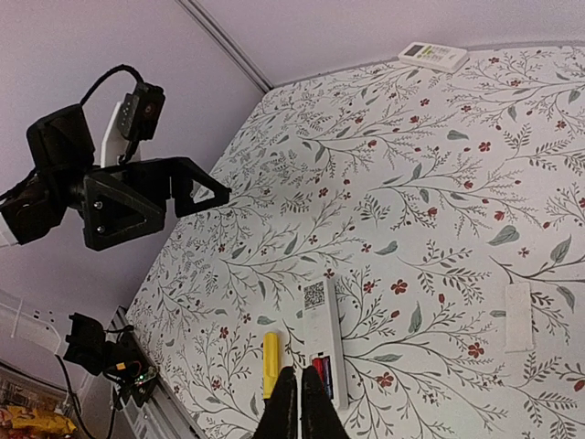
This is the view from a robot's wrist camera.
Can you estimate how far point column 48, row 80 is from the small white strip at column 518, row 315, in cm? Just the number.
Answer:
87.0
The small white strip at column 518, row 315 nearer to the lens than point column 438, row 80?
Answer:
Yep.
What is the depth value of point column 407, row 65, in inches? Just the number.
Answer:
20.0
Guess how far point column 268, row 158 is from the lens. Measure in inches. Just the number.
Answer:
24.1
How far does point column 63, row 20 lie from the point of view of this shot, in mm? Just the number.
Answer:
474
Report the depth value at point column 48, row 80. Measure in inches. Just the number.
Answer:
19.3
